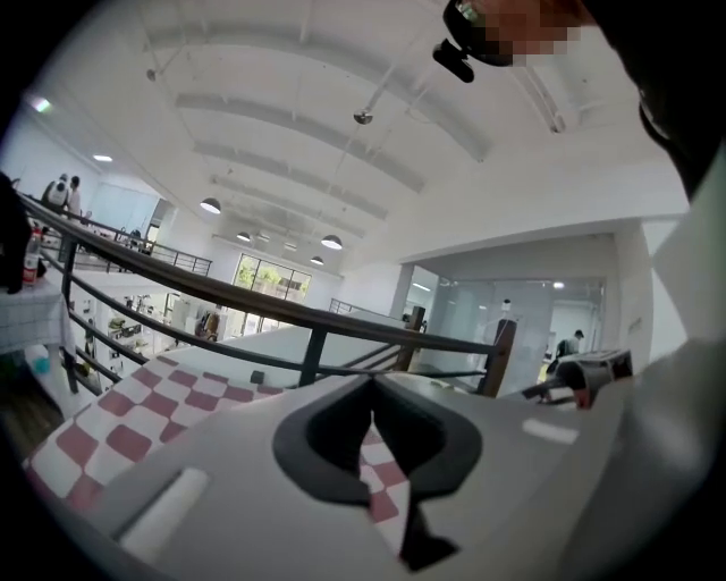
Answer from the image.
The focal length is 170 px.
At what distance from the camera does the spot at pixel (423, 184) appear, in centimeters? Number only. 305.5
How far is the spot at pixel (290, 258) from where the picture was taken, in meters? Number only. 5.277
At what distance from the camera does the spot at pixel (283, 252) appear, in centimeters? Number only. 521.9
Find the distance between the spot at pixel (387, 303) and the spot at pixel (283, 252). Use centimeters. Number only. 386.2
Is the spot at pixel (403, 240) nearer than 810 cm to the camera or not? yes
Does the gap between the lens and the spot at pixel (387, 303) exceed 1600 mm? yes
